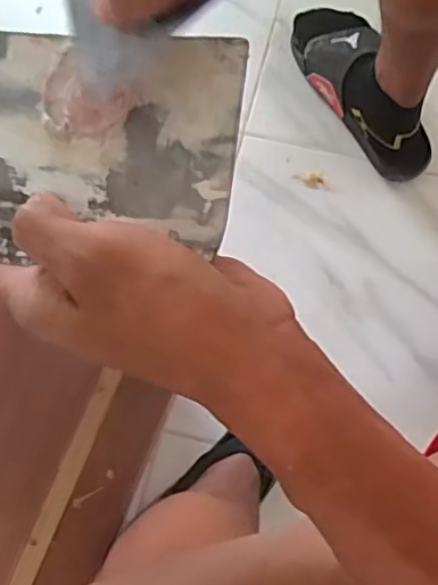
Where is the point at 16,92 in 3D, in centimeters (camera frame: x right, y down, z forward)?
(-8.2, -8.3, 28.0)

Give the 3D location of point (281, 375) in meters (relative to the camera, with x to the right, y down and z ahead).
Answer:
(0.023, 0.029, 0.227)

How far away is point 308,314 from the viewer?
81.2 centimetres

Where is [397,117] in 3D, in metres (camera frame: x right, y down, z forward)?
(0.214, -0.210, 0.752)

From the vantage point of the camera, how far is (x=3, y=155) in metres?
0.28

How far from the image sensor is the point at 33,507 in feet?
2.41

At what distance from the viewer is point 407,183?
81.9 centimetres

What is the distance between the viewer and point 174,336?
223mm

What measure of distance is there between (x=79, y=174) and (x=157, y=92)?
0.05 meters

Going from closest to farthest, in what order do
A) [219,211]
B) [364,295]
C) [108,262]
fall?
[108,262] → [219,211] → [364,295]

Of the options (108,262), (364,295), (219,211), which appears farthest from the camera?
(364,295)

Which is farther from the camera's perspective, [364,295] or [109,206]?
[364,295]

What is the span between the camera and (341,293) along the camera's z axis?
31.67 inches

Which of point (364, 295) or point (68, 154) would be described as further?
point (364, 295)

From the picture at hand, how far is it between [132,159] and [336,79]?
601 mm

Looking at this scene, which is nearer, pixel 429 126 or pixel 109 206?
pixel 109 206

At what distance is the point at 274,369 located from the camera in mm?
227

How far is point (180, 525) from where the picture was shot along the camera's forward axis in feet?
1.35

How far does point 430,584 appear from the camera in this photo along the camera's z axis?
8.78 inches

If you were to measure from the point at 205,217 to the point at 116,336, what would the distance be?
0.06 meters

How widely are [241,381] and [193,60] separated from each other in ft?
0.41

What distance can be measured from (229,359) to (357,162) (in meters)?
0.67

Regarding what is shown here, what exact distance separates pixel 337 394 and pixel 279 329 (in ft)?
0.11
